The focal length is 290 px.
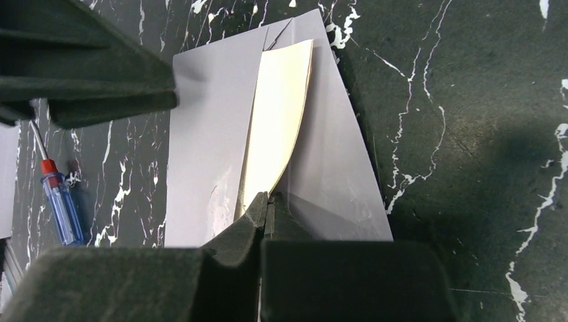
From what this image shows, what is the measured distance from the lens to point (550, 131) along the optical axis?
9.0 centimetres

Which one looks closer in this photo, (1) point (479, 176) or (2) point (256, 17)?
(1) point (479, 176)

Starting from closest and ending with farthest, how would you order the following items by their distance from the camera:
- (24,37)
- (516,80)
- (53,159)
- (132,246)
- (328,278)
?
1. (328,278)
2. (516,80)
3. (24,37)
4. (132,246)
5. (53,159)

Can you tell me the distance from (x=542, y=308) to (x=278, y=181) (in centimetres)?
10.9

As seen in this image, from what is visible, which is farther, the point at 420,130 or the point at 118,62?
the point at 118,62

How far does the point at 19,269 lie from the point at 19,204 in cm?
11.0

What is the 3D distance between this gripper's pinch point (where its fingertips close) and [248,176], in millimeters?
22

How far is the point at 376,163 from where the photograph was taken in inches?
4.86

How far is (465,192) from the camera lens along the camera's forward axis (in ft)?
0.341

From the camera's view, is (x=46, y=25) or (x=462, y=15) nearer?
(x=462, y=15)

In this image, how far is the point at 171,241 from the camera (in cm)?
21.4

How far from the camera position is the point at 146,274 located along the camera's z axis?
0.102ft

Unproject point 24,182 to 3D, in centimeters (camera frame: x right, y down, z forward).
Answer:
(-42.8, 3.1, 47.2)

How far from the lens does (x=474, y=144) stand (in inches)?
4.03

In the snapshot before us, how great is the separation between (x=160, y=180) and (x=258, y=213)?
0.145 metres

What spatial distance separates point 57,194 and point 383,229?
14.48 inches

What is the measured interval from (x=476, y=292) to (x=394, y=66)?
0.090m

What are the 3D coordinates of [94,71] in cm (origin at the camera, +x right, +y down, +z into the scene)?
(-9.6, -4.7, 14.5)

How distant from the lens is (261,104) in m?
0.157

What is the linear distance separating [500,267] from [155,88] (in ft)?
0.572

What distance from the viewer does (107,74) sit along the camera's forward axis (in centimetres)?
14.7

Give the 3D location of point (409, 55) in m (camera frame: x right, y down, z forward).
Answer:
(0.050, -0.043, 0.116)

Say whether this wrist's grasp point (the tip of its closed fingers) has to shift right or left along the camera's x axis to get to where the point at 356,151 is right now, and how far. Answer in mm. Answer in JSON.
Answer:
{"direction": "right", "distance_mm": 39}

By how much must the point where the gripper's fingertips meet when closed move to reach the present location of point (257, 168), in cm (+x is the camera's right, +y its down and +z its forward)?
(-0.7, -1.5, 0.9)

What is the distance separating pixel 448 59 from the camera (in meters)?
0.107

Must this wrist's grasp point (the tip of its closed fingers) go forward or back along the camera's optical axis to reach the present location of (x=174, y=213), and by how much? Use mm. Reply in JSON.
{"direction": "forward", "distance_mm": 63}

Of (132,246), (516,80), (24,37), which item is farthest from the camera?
(132,246)
